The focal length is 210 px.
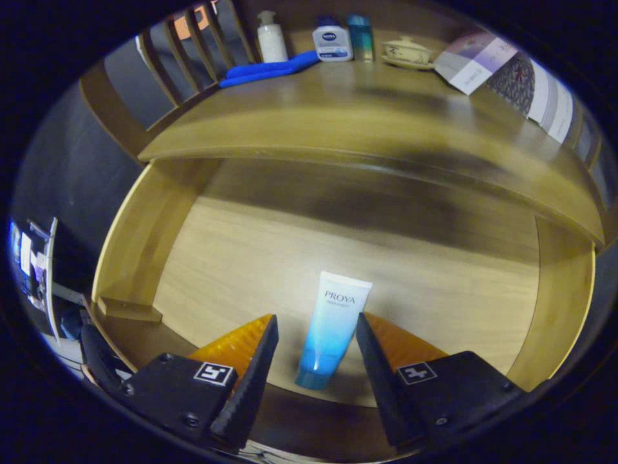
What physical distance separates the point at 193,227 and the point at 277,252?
132 mm

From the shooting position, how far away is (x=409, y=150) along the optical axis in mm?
92

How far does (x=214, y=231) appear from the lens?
0.239 metres

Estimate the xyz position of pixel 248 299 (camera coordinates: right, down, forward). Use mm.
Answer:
(-64, 80, 198)

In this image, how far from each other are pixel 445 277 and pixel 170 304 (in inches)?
12.65

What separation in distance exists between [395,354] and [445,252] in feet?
0.474

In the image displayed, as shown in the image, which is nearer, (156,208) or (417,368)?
(417,368)

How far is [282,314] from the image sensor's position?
18.7 centimetres

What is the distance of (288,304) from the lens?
0.190 meters

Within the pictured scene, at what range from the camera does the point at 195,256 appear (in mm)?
230

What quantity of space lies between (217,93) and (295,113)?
194mm

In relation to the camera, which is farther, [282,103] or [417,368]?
[282,103]

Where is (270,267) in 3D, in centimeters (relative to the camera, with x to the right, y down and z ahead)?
(-4.0, 4.2, 20.9)

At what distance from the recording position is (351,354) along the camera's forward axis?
16.2cm

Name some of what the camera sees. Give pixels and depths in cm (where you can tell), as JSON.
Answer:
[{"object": "open drawer", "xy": [237, 258], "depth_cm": 21.9}, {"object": "tube", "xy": [332, 327]}, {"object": "countertop", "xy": [354, 116]}]

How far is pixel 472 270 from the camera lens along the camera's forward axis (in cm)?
16.2

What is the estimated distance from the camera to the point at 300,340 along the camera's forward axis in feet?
0.575

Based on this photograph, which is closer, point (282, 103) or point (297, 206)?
point (282, 103)
